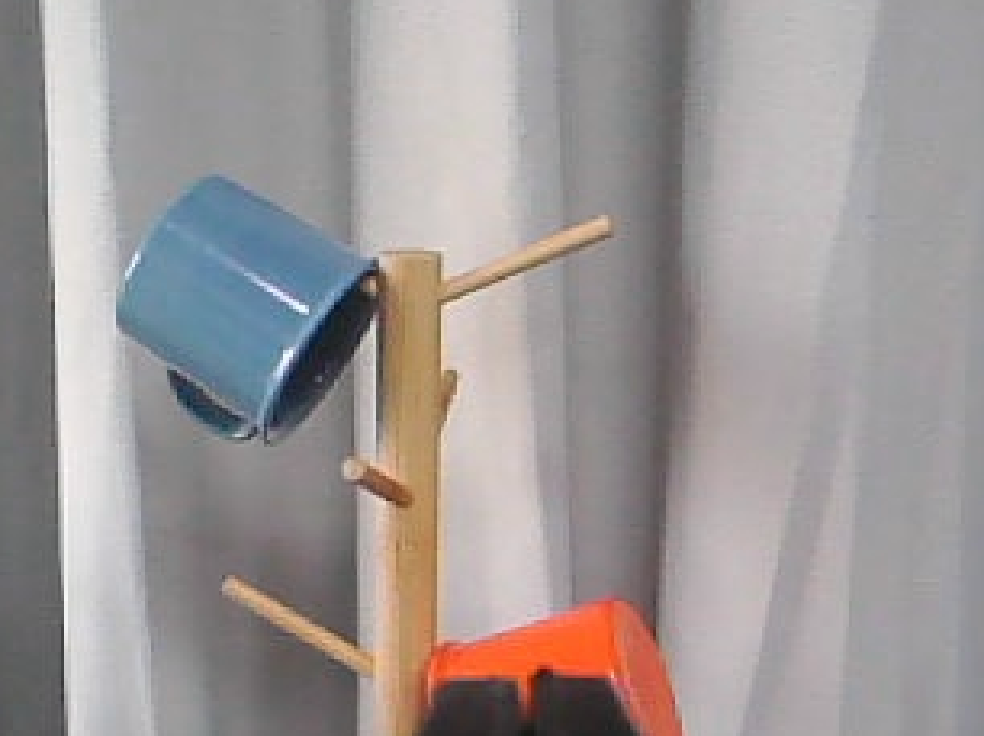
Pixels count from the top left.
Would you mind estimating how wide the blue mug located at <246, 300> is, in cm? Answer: 8.1
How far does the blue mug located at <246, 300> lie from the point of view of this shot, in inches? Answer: 21.2
